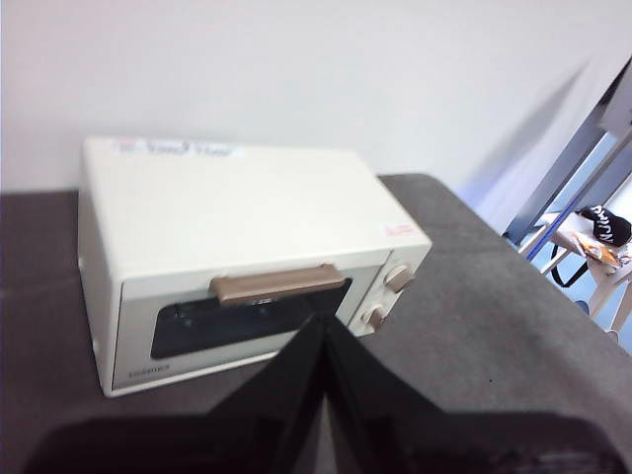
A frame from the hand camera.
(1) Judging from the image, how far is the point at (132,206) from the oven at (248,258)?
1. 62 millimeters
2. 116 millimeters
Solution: 2
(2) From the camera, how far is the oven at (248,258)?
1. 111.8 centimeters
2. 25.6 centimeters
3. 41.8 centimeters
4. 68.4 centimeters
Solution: 3
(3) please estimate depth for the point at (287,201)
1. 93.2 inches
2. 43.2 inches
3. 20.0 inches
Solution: 3
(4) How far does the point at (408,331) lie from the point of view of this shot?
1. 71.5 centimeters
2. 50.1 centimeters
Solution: 1
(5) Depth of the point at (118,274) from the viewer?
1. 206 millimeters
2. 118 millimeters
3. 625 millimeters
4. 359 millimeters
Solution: 4
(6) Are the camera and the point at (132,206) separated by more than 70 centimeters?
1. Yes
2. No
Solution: 2
